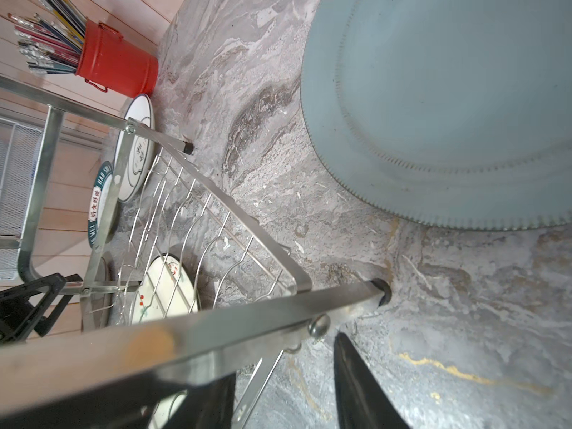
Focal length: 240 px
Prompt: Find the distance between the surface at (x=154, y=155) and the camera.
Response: 17.2 in.

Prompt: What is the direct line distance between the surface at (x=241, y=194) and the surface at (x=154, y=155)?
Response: 10.7 in.

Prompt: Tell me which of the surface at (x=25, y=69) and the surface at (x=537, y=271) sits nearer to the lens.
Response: The surface at (x=537, y=271).

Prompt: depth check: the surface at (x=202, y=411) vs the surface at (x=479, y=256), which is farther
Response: The surface at (x=479, y=256).

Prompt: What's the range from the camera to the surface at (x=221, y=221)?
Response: 11.0 in.

